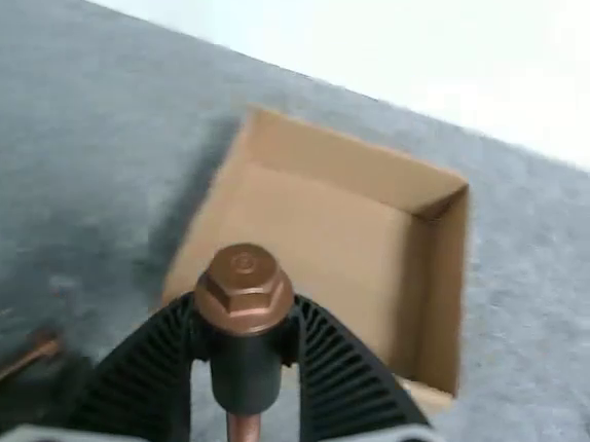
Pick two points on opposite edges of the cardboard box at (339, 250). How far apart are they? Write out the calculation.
Actual span ≈ 15.6 cm
Edges: (208, 195), (460, 301)
Span in the image = √((460 − 208)² + (301 − 195)²) = 273 px
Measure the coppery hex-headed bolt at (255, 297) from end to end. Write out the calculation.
Actual span ≈ 2.1 cm
Edges: (208, 267), (284, 316)
Span in the image = √((284 − 208)² + (316 − 267)²) = 90 px
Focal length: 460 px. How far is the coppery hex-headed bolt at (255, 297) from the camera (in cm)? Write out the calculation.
Distance from the camera = focal length × actual span ÷ span in the image = 460 × 2.1 ÷ 90 = 10.7 cm
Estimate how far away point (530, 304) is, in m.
0.318
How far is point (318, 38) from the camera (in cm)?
38.4
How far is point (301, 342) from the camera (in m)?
0.103
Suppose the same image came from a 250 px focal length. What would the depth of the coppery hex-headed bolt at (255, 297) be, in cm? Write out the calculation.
Distance from the camera = focal length × actual span ÷ span in the image = 250 × 2.1 ÷ 90 = 5.8 cm
